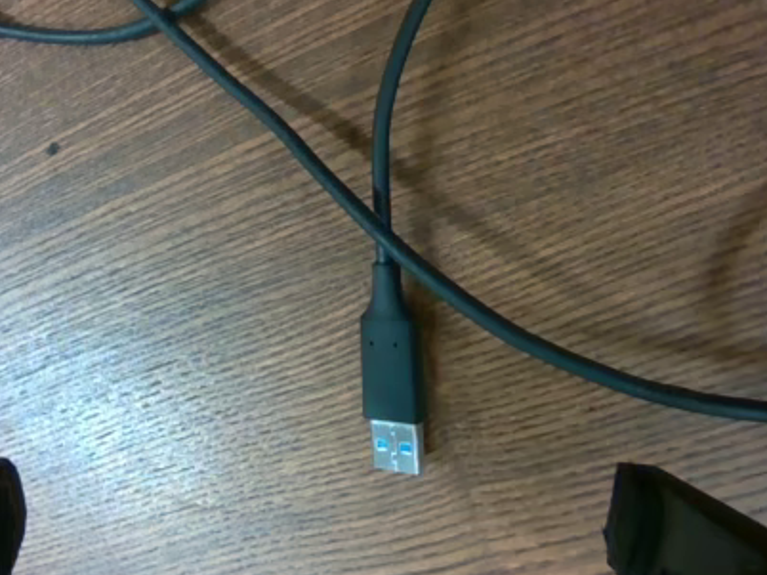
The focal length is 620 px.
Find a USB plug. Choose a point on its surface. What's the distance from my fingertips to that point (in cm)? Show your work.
Where the fingertips would meet: pixel (324, 493), depth: about 9.5 cm
USB plug: pixel (393, 390), depth: about 14.3 cm
Ahead = object depth - fingertip depth = 14.3 - 9.5 = 4.8 cm
Right of the fingertips: about 1.6 cm
Down from the fingertips: about -0.6 cm
Distance = sqrt(ahead^2 + right^2 + down^2) = sqrt(4.8^2 + 1.6^2 + (-0.6)^2) = 5.1 cm
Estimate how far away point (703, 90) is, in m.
0.14
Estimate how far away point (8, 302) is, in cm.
18.5
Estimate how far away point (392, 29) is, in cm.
15.7
